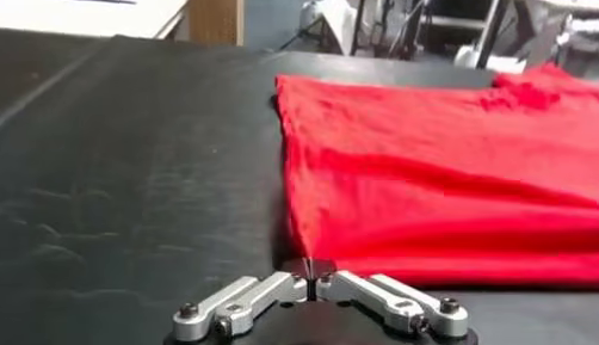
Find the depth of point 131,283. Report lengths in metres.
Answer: 0.200 metres
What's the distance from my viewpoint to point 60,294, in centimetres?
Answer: 18.9 centimetres
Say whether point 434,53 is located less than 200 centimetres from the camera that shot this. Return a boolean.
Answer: false
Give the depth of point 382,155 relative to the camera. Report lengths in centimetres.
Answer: 31.3 centimetres
